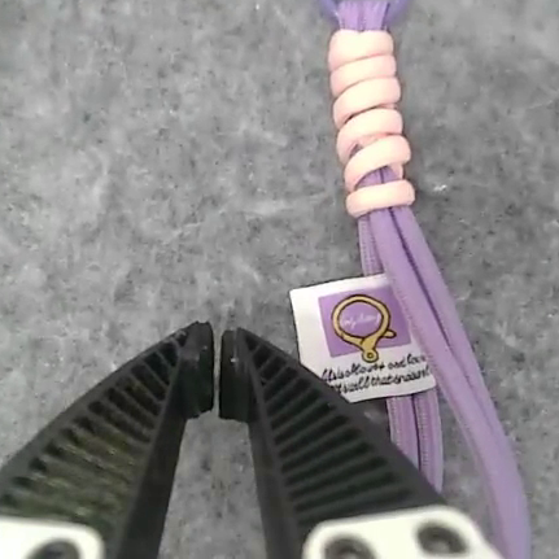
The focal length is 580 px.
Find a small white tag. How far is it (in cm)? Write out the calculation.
Position in the image: (357, 344)
Opposite edges: (349, 279), (373, 397)
Span in pixels = √((373 − 349)² + (397 − 279)²) = 120 px
Actual span ≈ 2.8 cm
Distance = focal length × actual span / span in pixels = 580 × 2.8 / 120 = 13.5 cm
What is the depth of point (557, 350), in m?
0.147
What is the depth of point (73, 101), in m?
0.137
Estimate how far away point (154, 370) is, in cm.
11.4
